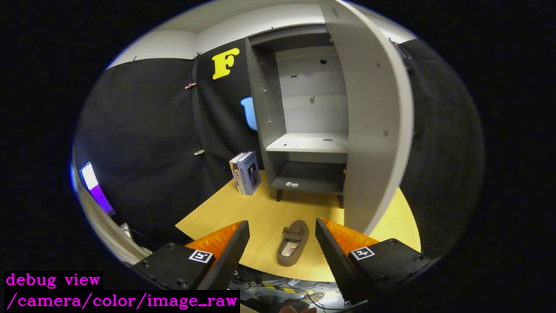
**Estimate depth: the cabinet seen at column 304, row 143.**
roughly 55.9 cm

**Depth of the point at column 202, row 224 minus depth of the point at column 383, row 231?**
roughly 15.3 cm

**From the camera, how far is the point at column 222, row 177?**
roughly 115.2 cm

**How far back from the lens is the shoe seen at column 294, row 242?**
roughly 41.4 cm

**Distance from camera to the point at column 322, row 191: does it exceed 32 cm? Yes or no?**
yes

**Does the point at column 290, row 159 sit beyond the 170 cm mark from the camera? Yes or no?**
no

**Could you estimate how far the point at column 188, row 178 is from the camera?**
roughly 94.2 cm

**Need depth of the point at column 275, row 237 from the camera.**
roughly 47.0 cm

